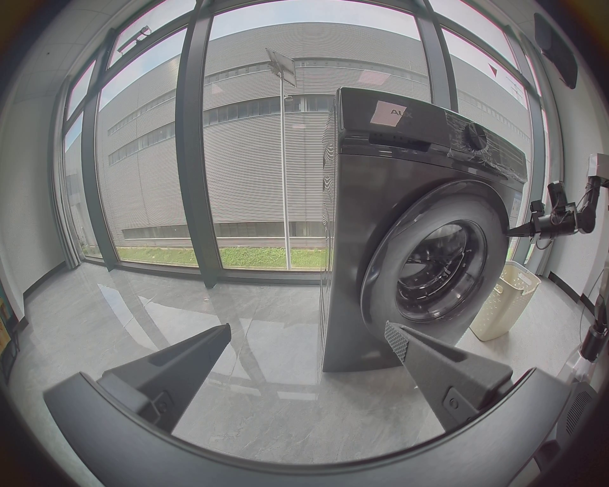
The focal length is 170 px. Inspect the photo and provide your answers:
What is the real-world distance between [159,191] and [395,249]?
1.424 m

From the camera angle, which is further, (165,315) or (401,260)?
(165,315)

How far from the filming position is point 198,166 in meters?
0.806

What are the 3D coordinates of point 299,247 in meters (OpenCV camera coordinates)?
(-0.025, 0.028, 1.035)

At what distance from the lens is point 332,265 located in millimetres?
337

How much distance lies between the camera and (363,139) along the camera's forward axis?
0.760 ft

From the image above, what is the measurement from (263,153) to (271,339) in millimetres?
949

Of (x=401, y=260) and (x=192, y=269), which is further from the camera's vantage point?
(x=192, y=269)

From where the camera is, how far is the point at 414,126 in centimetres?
21.0

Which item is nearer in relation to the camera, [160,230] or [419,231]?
[419,231]

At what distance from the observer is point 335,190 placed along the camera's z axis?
277 millimetres

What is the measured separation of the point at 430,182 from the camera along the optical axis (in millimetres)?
250

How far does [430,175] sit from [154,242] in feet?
5.670

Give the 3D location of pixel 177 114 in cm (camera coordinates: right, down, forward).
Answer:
(-67.7, -68.9, 60.1)

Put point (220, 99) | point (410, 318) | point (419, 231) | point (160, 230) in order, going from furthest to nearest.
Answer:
1. point (160, 230)
2. point (220, 99)
3. point (410, 318)
4. point (419, 231)

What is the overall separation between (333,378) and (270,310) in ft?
1.574

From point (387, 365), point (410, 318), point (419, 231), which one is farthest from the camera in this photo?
point (387, 365)

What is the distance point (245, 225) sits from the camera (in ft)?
3.268

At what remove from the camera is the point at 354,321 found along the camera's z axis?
0.391 m

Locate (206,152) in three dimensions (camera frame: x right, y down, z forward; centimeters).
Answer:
(-58.7, -54.6, 82.7)

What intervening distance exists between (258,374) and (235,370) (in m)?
0.095

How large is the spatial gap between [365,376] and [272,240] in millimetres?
860

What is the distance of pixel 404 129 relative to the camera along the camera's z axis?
8.38 inches
